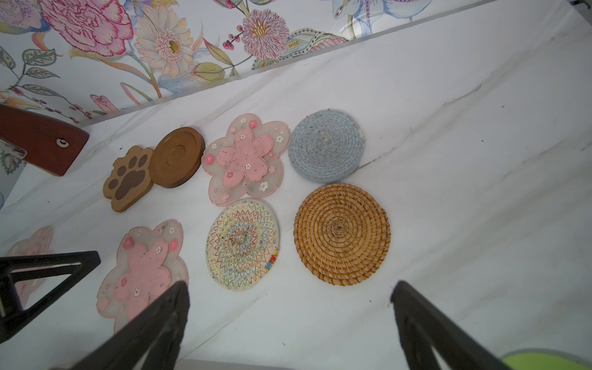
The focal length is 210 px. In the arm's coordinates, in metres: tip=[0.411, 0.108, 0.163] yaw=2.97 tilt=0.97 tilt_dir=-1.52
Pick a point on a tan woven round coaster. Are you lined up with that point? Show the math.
Tan woven round coaster: at (342, 228)
Spot straight below the gripper: (329, 289)
Offset right in the image ≈ 0.021 m
Offset up in the image ≈ 0.059 m
Image right, in the arm's axes = (cos(yaw), sin(yaw)) = (cos(2.97), sin(2.97)) = (-0.985, 0.171)
Image up, in the arm's axes = (-sin(yaw), cos(yaw)) = (-0.171, -0.985)
Move = offset right * image right + offset up * image up = 0.021 * (-0.985, 0.171) + 0.059 * (-0.171, -0.985) = (-0.031, -0.055) m
Goal = tip + move = (0.411, 0.108) + (-0.031, -0.055) = (0.380, 0.053) m
Length of the move = sqrt((-0.031)^2 + (-0.055)^2) = 0.063 m
Lined up (within 0.02 m)? 0.063 >= 0.02, so no
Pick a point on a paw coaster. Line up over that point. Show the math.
Paw coaster: at (128, 182)
Spot straight below the gripper: (329, 289)
Offset right in the image ≈ -0.350 m
Offset up in the image ≈ 0.164 m
Image right, in the arm's axes = (cos(yaw), sin(yaw)) = (cos(2.97), sin(2.97)) = (-0.985, 0.171)
Image up, in the arm's axes = (-sin(yaw), cos(yaw)) = (-0.171, -0.985)
Move = offset right * image right + offset up * image up = -0.350 * (-0.985, 0.171) + 0.164 * (-0.171, -0.985) = (0.317, -0.221) m
Goal = tip + move = (0.411, 0.108) + (0.317, -0.221) = (0.728, -0.113) m
Length of the move = sqrt(0.317^2 + (-0.221)^2) = 0.386 m
Lined up to begin with (within 0.02 m)? 0.386 >= 0.02, so no
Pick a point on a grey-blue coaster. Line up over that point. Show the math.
Grey-blue coaster: at (325, 149)
Spot straight below the gripper: (329, 289)
Offset right in the image ≈ 0.012 m
Offset up in the image ≈ 0.158 m
Image right, in the arm's axes = (cos(yaw), sin(yaw)) = (cos(2.97), sin(2.97)) = (-0.985, 0.171)
Image up, in the arm's axes = (-sin(yaw), cos(yaw)) = (-0.171, -0.985)
Move = offset right * image right + offset up * image up = 0.012 * (-0.985, 0.171) + 0.158 * (-0.171, -0.985) = (-0.039, -0.154) m
Goal = tip + move = (0.411, 0.108) + (-0.039, -0.154) = (0.372, -0.046) m
Length of the move = sqrt((-0.039)^2 + (-0.154)^2) = 0.159 m
Lined up to begin with (within 0.02 m)? 0.159 >= 0.02, so no
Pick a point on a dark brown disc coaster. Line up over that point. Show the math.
Dark brown disc coaster: at (175, 161)
Spot straight below the gripper: (329, 289)
Offset right in the image ≈ -0.247 m
Offset up in the image ≈ 0.188 m
Image right, in the arm's axes = (cos(yaw), sin(yaw)) = (cos(2.97), sin(2.97)) = (-0.985, 0.171)
Image up, in the arm's axes = (-sin(yaw), cos(yaw)) = (-0.171, -0.985)
Move = offset right * image right + offset up * image up = -0.247 * (-0.985, 0.171) + 0.188 * (-0.171, -0.985) = (0.211, -0.227) m
Goal = tip + move = (0.411, 0.108) + (0.211, -0.227) = (0.622, -0.119) m
Length of the move = sqrt(0.211^2 + (-0.227)^2) = 0.310 m
Lined up to begin with (within 0.02 m)? 0.310 >= 0.02, so no
